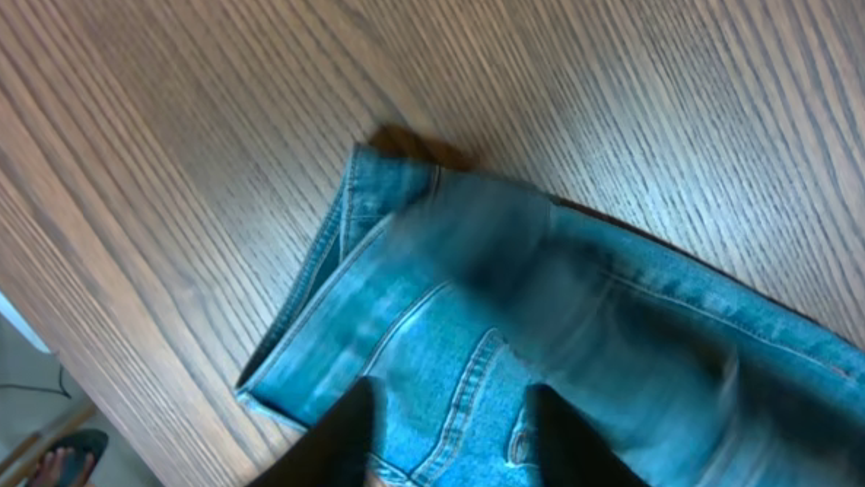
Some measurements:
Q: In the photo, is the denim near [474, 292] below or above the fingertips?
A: The denim near [474, 292] appears above the fingertips in the photo.
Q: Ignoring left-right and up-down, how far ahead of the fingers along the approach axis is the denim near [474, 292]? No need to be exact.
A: 0.11 meters or so.
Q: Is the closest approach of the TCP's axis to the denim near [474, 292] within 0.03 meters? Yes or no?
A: No.
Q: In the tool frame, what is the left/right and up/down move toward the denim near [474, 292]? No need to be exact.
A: Move 0.01 meters to the right and 0.04 meters down.
